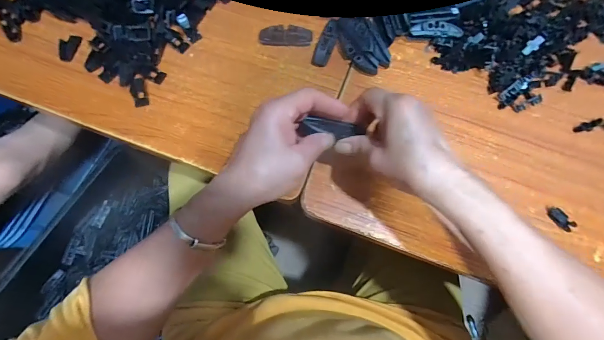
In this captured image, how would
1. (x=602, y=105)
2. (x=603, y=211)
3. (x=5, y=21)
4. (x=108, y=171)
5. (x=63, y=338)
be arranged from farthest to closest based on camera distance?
(x=108, y=171)
(x=5, y=21)
(x=602, y=105)
(x=603, y=211)
(x=63, y=338)

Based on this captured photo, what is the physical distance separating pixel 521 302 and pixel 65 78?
56.9cm

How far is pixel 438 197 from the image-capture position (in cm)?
25.0

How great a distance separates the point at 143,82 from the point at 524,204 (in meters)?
0.503

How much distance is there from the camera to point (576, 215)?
363 mm

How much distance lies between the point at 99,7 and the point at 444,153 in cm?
48.5

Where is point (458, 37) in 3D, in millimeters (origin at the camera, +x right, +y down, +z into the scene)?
(206, -174, 413)

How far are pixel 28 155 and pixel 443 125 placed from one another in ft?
2.237

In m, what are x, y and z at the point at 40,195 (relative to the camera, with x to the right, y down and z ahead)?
(-0.593, 0.057, 0.711)

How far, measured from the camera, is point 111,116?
41.1 centimetres

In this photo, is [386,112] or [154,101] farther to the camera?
[154,101]

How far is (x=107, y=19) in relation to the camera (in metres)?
0.439

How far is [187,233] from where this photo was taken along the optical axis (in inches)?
10.22

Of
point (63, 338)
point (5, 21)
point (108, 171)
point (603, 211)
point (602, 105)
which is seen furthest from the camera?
point (108, 171)

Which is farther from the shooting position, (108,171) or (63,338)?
(108,171)

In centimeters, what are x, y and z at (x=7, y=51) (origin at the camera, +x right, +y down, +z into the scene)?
(-41.6, -16.8, 44.3)

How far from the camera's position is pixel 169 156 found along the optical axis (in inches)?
15.30

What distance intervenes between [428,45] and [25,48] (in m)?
0.566

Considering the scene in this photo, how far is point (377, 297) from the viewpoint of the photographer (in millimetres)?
463

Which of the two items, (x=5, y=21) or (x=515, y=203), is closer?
(x=515, y=203)

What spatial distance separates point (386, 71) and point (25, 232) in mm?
830

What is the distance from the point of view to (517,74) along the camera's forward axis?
0.406 metres

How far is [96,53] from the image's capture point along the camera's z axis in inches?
16.87
